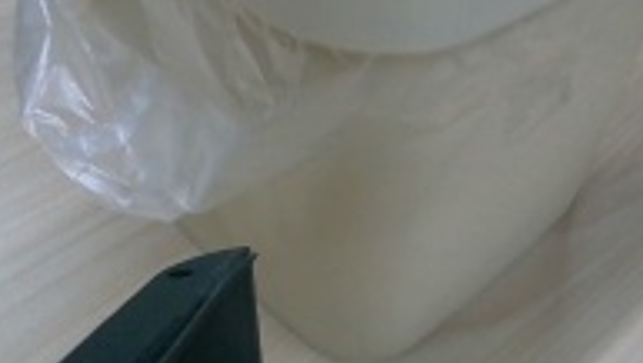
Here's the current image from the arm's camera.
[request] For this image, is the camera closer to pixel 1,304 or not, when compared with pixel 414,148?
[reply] No.
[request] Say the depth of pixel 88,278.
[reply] About 27.1 centimeters.
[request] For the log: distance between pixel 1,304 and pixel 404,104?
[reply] I get 17.6 centimeters.
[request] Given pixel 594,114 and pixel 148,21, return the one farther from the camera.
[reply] Pixel 594,114 is more distant.
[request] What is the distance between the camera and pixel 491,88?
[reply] About 16.5 centimeters.
